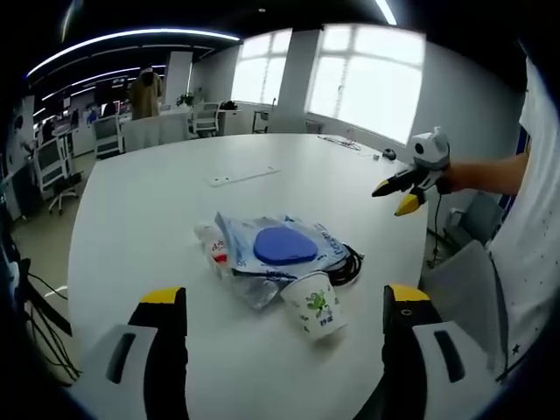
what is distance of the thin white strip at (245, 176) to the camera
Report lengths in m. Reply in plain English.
Looking through the camera, the thin white strip at (245, 176) is about 0.599 metres away.

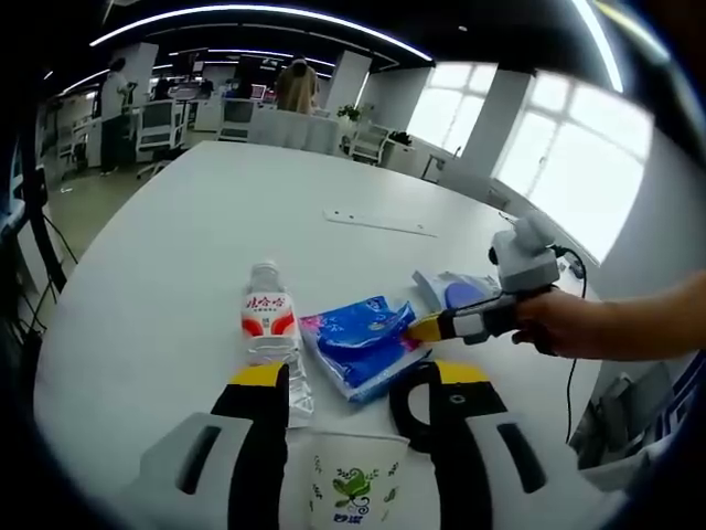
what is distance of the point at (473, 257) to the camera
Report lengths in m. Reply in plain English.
Looking through the camera, the point at (473, 257) is about 0.559 metres away.

